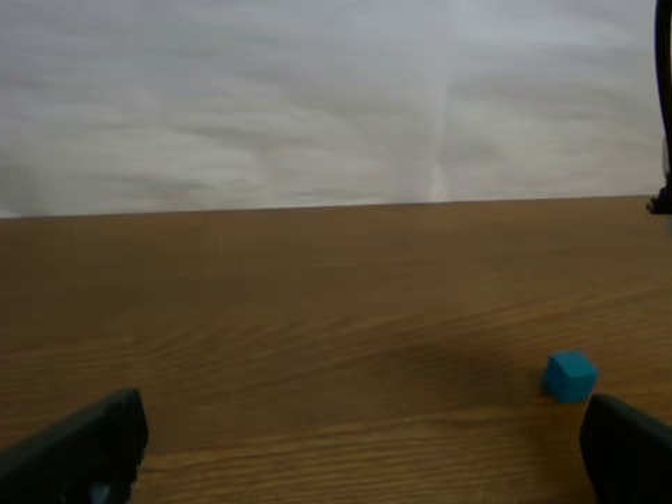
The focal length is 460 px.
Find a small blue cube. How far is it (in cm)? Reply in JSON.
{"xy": [569, 377], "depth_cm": 33.4}
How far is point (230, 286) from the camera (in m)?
0.463
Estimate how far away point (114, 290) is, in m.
0.448
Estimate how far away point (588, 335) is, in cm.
42.1
